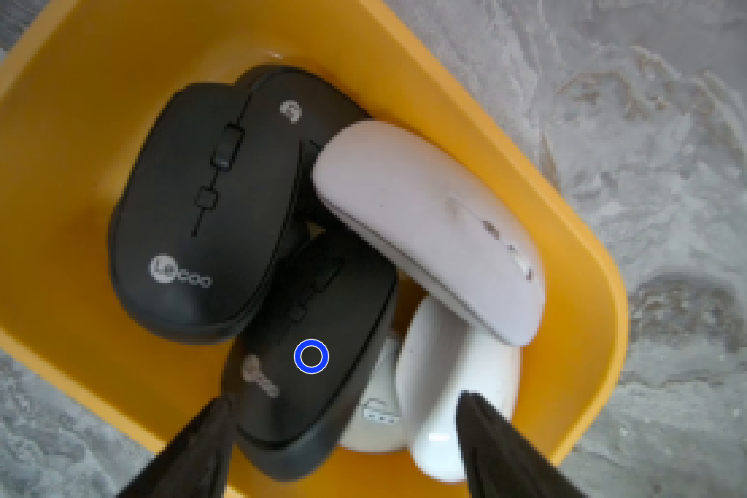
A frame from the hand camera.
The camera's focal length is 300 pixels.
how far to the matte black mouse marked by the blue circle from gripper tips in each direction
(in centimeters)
1.3 cm to the left; 0.1 cm up; 1.8 cm forward
